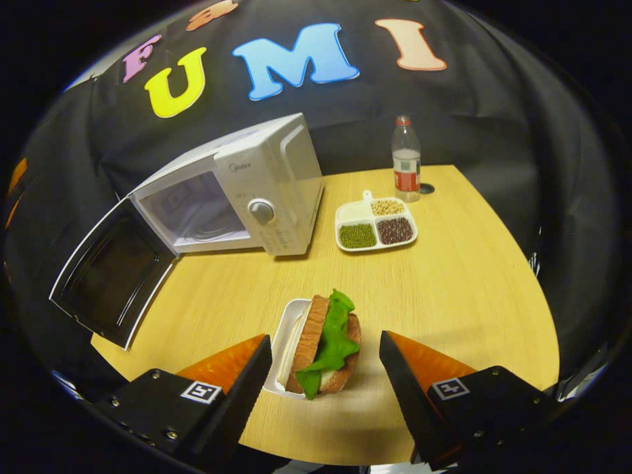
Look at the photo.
- Could you tell me whether the small white tray near column 355, row 211 would fit into a gap 90 millimetres wide?
- No
- How far is the white microwave near column 232, row 196 located from the small white tray near column 355, row 211, in mm?
- Approx. 263 millimetres
- Need depth of the small white tray near column 355, row 211 from the camera. Measure in mm.
- Approx. 464 millimetres
